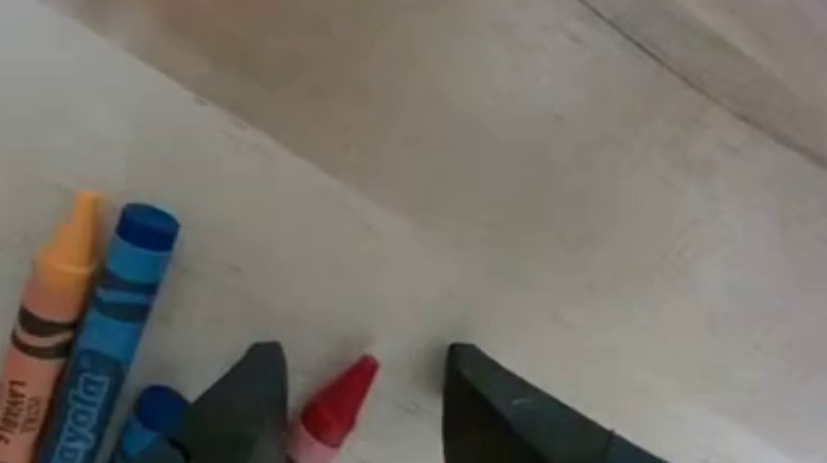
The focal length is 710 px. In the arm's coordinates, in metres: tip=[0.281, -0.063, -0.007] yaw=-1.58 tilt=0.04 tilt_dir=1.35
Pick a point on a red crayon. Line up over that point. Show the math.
Red crayon: pixel (330, 420)
Spot straight below the gripper: (384, 370)
Error right in the picture ~ -0.009 m
Error up in the picture ~ -0.008 m
Picture right, in the arm's axes = (cos(yaw), sin(yaw)) = (cos(-1.58), sin(-1.58)) = (-0.009, -1.000)
Picture up, in the arm's axes = (-sin(yaw), cos(yaw)) = (1.000, -0.009)
Move = error right * picture right + error up * picture up = -0.009 * (-0.009, -1.000) + (-0.008) * (1.000, -0.009) = (-0.008, 0.009) m
Goal = tip + move = (0.281, -0.063) + (-0.008, 0.009) = (0.273, -0.054) m
Distance to move = sqrt((-0.008)**2 + 0.009**2) = 0.012 m
Already lined up (within 0.02 m)? 0.012 < 0.02, so yes
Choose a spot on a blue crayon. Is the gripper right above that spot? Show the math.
Blue crayon: pixel (96, 379)
Spot straight below the gripper: (384, 370)
Error right in the picture ~ -0.045 m
Error up in the picture ~ 0.002 m
Picture right, in the arm's axes = (cos(yaw), sin(yaw)) = (cos(-1.58), sin(-1.58)) = (-0.009, -1.000)
Picture up, in the arm's axes = (-sin(yaw), cos(yaw)) = (1.000, -0.009)
Move = error right * picture right + error up * picture up = -0.045 * (-0.009, -1.000) + 0.002 * (1.000, -0.009) = (0.002, 0.045) m
Goal = tip + move = (0.281, -0.063) + (0.002, 0.045) = (0.283, -0.018) m
Distance to move = sqrt(0.002**2 + 0.045**2) = 0.045 m
Lined up (within 0.02 m)? 0.045 >= 0.02, so no
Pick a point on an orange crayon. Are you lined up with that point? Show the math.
Orange crayon: pixel (44, 342)
Spot straight below the gripper: (384, 370)
Error right in the picture ~ -0.052 m
Error up in the picture ~ 0.008 m
Picture right, in the arm's axes = (cos(yaw), sin(yaw)) = (cos(-1.58), sin(-1.58)) = (-0.009, -1.000)
Picture up, in the arm's axes = (-sin(yaw), cos(yaw)) = (1.000, -0.009)
Move = error right * picture right + error up * picture up = -0.052 * (-0.009, -1.000) + 0.008 * (1.000, -0.009) = (0.008, 0.052) m
Goal = tip + move = (0.281, -0.063) + (0.008, 0.052) = (0.289, -0.011) m
Distance to move = sqrt(0.008**2 + 0.052**2) = 0.053 m
Lined up (within 0.02 m)? 0.053 >= 0.02, so no
